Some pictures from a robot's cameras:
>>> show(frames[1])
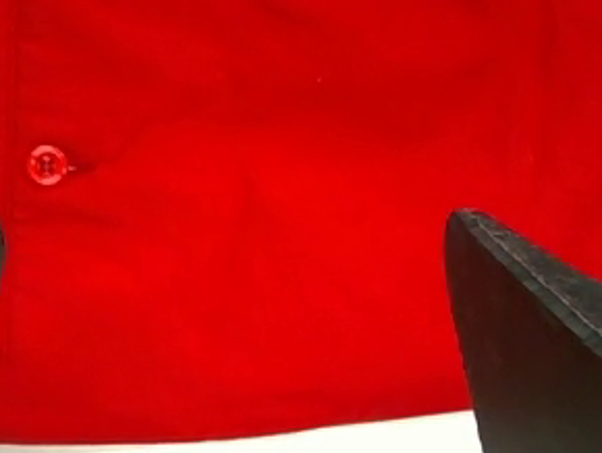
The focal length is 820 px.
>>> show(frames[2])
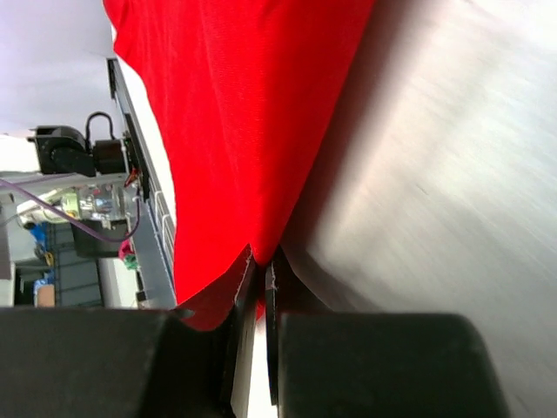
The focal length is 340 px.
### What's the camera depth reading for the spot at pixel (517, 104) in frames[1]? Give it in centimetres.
37.1 centimeters

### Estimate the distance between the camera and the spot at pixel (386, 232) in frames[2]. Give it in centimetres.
9.7 centimeters

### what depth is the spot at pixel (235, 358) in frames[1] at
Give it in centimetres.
31.5 centimeters

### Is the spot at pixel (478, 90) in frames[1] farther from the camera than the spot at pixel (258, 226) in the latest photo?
yes

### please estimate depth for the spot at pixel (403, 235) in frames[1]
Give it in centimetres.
34.7 centimeters

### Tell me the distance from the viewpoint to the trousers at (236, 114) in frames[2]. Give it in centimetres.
11.3 centimeters

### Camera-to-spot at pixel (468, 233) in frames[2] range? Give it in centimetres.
7.5 centimeters

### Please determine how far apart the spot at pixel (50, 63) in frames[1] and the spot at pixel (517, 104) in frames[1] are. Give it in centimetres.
20.7 centimeters

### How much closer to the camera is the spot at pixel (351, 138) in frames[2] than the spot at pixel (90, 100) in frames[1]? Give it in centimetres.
18.8 centimeters

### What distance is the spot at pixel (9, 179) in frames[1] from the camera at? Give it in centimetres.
27.9 centimeters

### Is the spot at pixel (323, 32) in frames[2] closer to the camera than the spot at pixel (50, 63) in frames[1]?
yes

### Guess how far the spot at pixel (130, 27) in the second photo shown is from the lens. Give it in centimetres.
37.1 centimeters

